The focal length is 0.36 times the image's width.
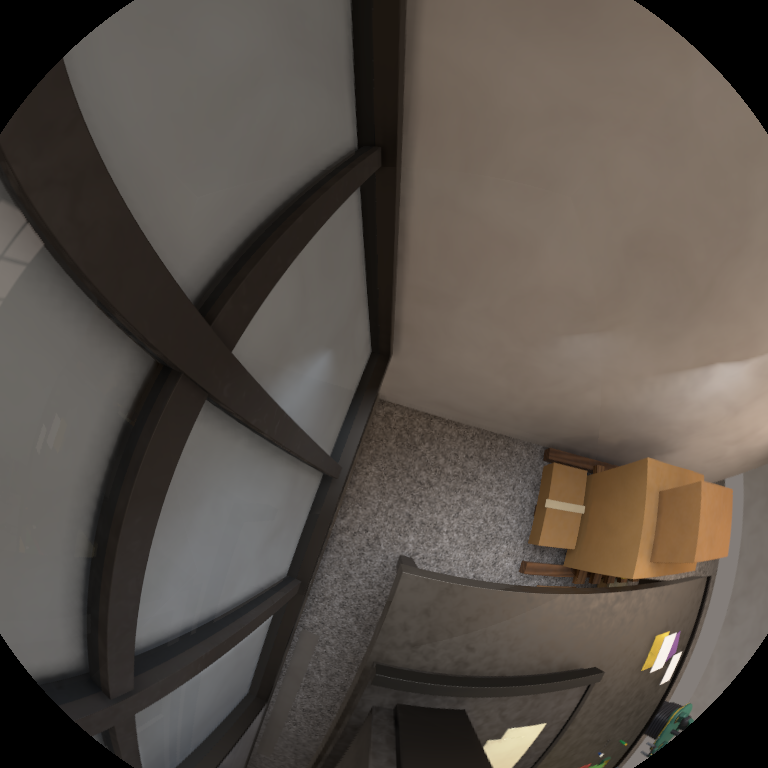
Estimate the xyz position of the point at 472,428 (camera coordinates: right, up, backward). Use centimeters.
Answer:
(73.6, -37.0, -219.7)

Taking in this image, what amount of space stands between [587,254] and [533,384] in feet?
2.85

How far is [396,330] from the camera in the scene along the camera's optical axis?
1.39 meters

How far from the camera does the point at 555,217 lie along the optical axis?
593 mm

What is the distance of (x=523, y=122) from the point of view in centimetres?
39.2

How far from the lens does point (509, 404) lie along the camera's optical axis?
1.67 metres

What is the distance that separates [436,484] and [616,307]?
171.4 centimetres

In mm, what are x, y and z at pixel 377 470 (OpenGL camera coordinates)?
(-50, -667, -2060)

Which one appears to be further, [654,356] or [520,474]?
[520,474]

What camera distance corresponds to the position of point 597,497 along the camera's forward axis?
1.49 m

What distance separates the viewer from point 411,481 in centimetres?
202.2

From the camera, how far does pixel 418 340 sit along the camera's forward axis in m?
1.40

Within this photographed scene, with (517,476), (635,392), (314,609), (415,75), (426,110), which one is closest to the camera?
(415,75)

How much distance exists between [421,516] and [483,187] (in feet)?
6.64

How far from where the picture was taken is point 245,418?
0.38 meters

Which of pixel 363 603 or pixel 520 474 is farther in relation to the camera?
pixel 520 474

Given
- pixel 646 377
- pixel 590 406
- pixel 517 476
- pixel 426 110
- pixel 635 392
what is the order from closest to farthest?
pixel 426 110
pixel 646 377
pixel 635 392
pixel 590 406
pixel 517 476

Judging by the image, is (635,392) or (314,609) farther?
(314,609)

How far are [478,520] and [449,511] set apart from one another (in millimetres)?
250

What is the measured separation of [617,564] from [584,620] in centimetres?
40.3

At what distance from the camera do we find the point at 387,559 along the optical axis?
1.76 metres

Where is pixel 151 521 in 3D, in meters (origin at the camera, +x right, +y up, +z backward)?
(-0.277, -0.164, -0.217)

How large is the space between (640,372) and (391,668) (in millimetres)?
1798
